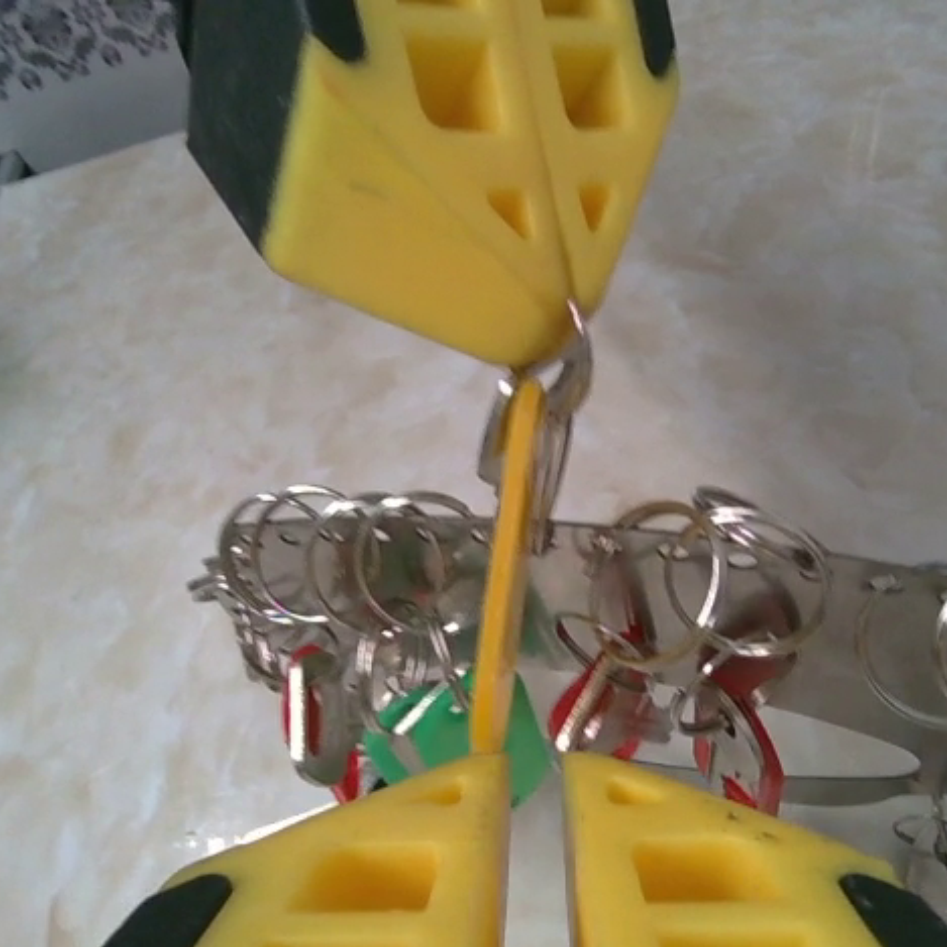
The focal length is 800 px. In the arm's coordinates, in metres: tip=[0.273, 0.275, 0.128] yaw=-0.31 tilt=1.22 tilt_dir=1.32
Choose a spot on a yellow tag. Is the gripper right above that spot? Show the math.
Yellow tag: at (513, 546)
Where the gripper would land: below the image
Gap right in the image ≈ 0.000 m
Gap up in the image ≈ 0.024 m
Image right, in the arm's axes = (cos(yaw), sin(yaw)) = (cos(-0.31), sin(-0.31)) = (0.952, -0.305)
Image up, in the arm's axes = (-sin(yaw), cos(yaw)) = (0.305, 0.952)
Move = gap right * image right + gap up * image up = 0.000 * (0.952, -0.305) + 0.024 * (0.305, 0.952) = (0.007, 0.023) m
New position = tip + move = (0.273, 0.275) + (0.007, 0.023) = (0.280, 0.298) m
Length of the move = sqrt(0.007^2 + 0.023^2) = 0.024 m
Lined up (within 0.02 m)? 0.024 >= 0.02, so no
